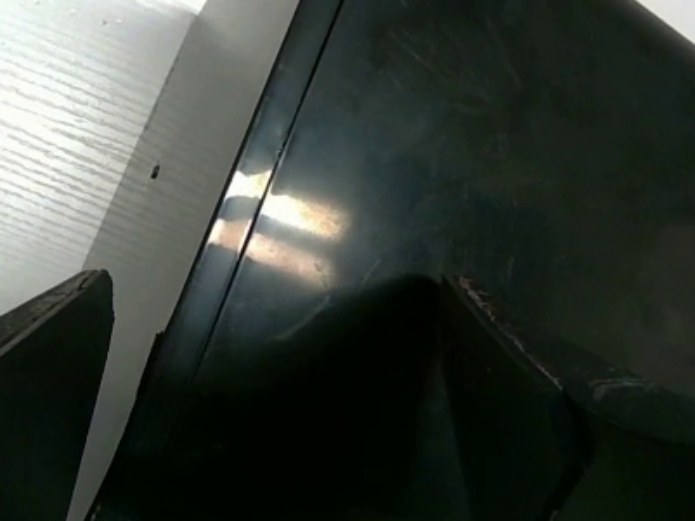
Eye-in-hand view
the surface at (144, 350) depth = 5.1 inches.
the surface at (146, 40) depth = 11.9 inches.
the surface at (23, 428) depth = 4.0 inches.
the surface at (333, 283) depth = 5.5 inches.
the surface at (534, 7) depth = 6.5 inches.
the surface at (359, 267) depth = 5.6 inches.
